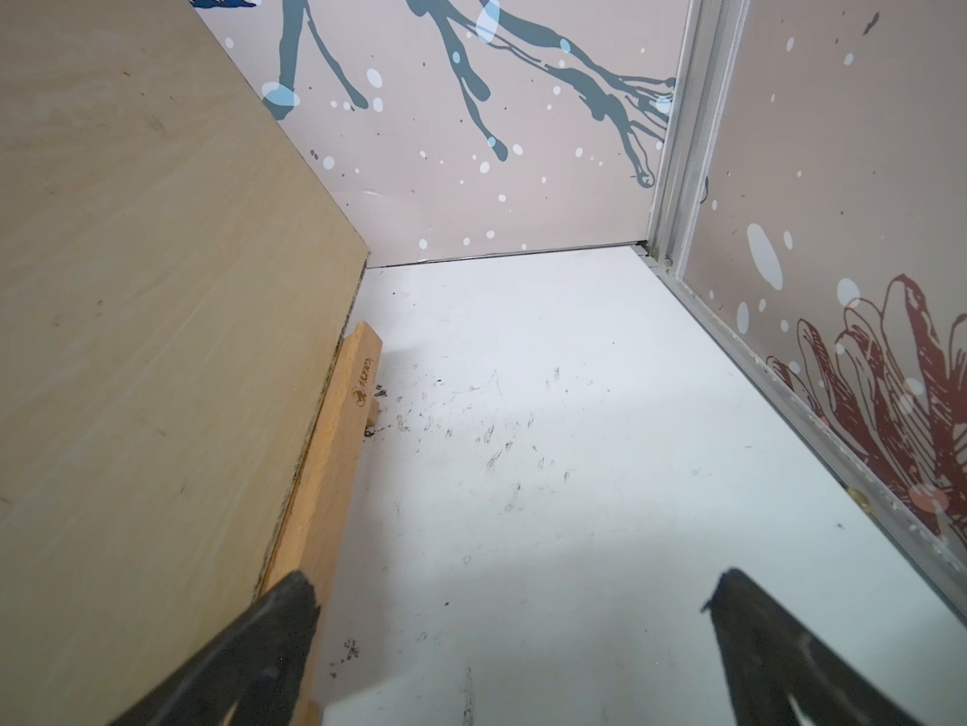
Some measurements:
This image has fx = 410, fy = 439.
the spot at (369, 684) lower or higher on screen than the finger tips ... lower
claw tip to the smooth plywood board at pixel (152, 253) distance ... 6.9 inches
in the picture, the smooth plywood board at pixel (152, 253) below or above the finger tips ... above
